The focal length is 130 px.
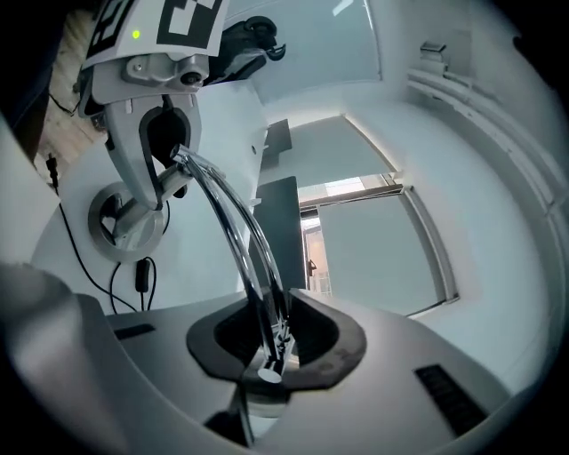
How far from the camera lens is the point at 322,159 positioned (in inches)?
40.26

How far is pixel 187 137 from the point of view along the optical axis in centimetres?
10.5

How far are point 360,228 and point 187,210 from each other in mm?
819

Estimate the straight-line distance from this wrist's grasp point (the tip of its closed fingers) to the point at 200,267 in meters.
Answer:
0.346

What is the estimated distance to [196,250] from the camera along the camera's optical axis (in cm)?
34.9

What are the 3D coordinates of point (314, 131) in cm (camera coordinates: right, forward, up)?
(35.2, 133.9, 108.2)

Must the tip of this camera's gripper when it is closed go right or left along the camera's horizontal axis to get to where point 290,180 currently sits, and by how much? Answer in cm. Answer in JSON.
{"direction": "right", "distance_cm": 4.3}

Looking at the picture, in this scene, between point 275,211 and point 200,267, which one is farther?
point 275,211

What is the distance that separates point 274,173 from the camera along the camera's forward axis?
1101 mm

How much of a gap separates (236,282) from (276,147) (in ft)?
3.286

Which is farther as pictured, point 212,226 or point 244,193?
point 244,193

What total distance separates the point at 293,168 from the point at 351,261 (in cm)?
83.1

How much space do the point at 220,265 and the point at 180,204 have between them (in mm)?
232

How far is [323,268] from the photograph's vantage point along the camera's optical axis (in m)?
0.974

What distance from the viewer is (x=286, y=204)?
63.0cm

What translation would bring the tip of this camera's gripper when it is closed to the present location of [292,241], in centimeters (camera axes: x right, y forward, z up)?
(4.0, 41.7, -1.0)

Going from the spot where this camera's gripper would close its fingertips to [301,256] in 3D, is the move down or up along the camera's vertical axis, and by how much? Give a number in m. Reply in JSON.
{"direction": "down", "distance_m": 0.061}

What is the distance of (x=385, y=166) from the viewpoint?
2.660 feet

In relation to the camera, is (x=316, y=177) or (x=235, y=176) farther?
(x=316, y=177)

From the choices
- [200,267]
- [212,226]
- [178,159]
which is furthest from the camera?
[212,226]

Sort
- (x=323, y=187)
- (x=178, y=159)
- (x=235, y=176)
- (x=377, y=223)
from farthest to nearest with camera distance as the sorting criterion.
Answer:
(x=323, y=187)
(x=377, y=223)
(x=235, y=176)
(x=178, y=159)

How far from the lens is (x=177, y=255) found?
286 mm

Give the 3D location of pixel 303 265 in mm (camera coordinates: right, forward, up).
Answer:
(71, 461, -142)

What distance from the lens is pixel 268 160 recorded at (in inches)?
48.93

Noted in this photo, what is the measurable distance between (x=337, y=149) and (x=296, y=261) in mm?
1064

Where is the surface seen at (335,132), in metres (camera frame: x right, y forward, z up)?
(0.548, 1.203, 0.976)

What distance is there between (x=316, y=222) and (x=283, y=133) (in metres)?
0.874
